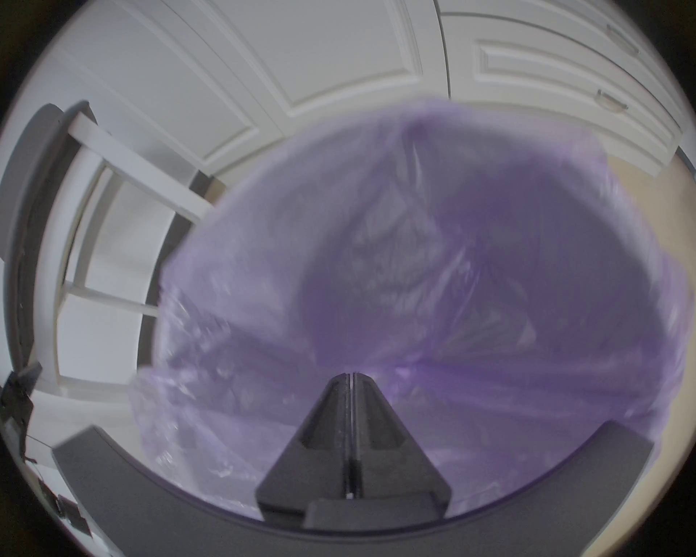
**Question:** What's the camera depth reading for the spot at (232, 166)? Tell me briefly.
**Answer:** I'd say 53.1 centimeters.

**Question:** Find the distance between the spot at (334, 112) and the camera. Tell me briefly.
**Answer:** The spot at (334, 112) sits about 33.9 centimeters away.

**Question:** Distance of the spot at (207, 178) from the lens? Tell me briefly.
**Answer:** Approximately 71.7 centimeters.

**Question:** At what distance from the camera does the spot at (272, 118) appear? Tell me briefly.
**Answer:** Its depth is about 35.6 centimeters.

